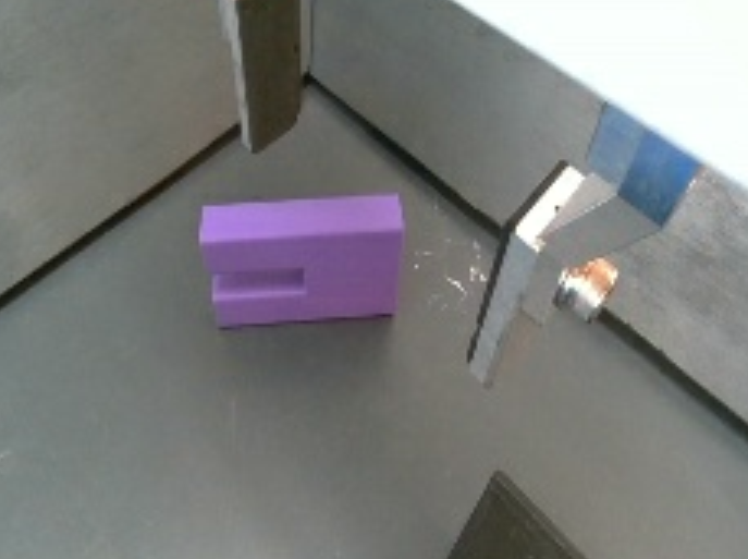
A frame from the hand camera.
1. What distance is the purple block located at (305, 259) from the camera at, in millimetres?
Around 256 millimetres
